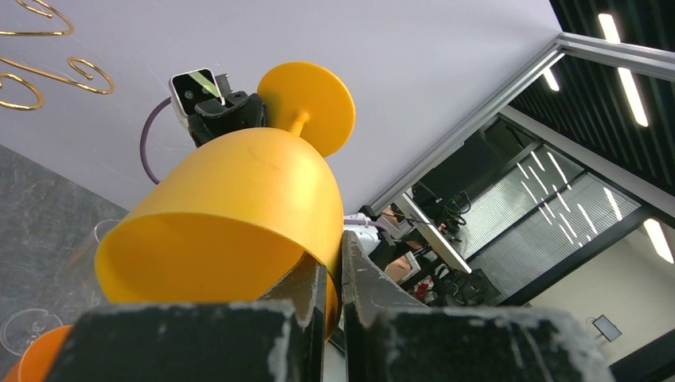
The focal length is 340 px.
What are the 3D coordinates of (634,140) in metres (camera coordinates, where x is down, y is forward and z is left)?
(-0.477, 3.140, -2.686)

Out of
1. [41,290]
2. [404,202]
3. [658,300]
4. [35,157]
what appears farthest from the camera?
[658,300]

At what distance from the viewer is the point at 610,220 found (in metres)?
3.593

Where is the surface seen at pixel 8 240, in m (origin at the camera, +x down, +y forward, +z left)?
(0.074, 0.516, 0.507)

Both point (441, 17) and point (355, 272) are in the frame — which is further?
point (441, 17)

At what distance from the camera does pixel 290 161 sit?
0.129 m

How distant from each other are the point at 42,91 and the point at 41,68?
1.73 inches

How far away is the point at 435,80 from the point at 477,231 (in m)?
4.004

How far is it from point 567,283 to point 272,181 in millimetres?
4414

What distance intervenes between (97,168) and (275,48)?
0.448 meters

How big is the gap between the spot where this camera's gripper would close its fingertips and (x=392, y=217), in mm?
1006

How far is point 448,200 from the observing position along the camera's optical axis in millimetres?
1049

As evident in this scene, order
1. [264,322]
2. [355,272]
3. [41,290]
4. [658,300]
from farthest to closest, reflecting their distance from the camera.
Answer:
[658,300] > [41,290] > [355,272] > [264,322]

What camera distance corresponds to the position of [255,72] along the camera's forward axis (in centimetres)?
67.7

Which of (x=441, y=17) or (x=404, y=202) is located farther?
(x=404, y=202)

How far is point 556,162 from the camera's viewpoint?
4.140m

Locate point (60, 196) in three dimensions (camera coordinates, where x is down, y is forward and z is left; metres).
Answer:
(0.008, 0.633, 0.526)

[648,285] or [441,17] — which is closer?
[441,17]

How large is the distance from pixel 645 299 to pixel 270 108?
14.318ft

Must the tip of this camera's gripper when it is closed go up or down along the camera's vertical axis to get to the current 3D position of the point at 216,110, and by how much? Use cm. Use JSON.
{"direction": "up", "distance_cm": 9.2}

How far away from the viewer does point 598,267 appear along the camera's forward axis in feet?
11.690

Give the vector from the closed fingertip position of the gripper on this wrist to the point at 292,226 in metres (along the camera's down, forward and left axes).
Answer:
(-0.008, -0.046, 0.013)

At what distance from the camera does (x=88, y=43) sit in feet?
1.956

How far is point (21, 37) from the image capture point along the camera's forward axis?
0.575 meters

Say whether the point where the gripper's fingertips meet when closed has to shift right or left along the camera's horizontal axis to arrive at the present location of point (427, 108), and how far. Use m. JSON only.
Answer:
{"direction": "right", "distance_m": 0.197}

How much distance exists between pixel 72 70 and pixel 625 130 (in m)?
4.018

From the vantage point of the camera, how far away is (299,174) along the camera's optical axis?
126mm
